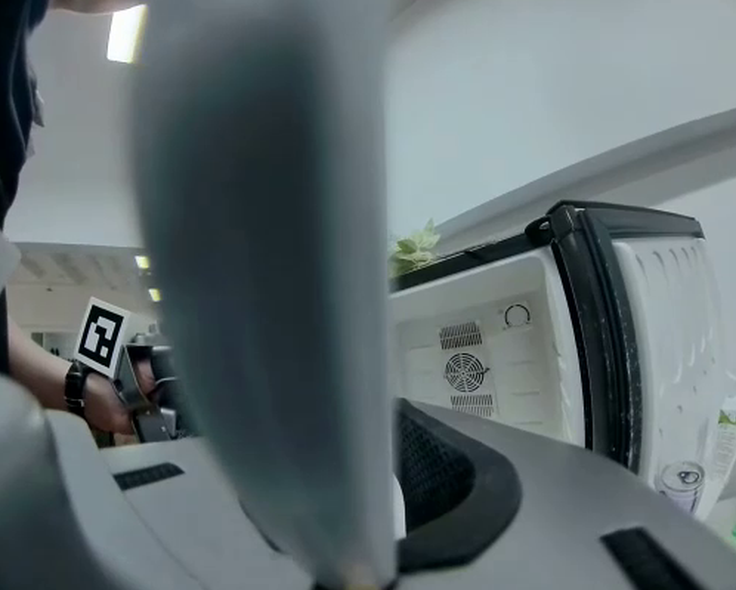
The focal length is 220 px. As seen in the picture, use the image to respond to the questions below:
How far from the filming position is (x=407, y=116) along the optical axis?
0.848 meters

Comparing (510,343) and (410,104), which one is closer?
(510,343)

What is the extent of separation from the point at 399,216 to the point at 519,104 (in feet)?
1.986

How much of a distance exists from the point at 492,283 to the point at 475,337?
0.213m

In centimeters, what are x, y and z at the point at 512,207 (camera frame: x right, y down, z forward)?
(46.9, -29.1, 62.2)

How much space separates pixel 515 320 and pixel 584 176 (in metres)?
0.537

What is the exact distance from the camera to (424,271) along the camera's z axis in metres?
0.265

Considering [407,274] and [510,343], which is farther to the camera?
[510,343]

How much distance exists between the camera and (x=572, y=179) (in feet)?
1.505

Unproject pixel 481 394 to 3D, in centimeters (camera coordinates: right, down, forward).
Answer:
(22.3, 20.0, 39.1)

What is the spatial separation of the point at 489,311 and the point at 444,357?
0.459 ft

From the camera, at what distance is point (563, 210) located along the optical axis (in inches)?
5.22

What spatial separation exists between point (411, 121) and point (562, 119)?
0.612 meters

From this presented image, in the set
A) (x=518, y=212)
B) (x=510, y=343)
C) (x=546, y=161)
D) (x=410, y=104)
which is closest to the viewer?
(x=510, y=343)

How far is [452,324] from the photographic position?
441mm

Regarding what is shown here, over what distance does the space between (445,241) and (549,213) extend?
706mm

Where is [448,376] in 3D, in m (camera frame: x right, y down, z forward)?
(0.171, 0.176, 0.444)

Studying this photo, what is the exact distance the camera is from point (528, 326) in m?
0.338

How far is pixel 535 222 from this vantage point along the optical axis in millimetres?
166

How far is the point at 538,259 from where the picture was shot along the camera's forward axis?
0.587ft

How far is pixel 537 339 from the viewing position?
32.7 cm

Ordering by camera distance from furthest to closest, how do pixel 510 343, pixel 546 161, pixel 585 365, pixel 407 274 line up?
1. pixel 546 161
2. pixel 510 343
3. pixel 407 274
4. pixel 585 365
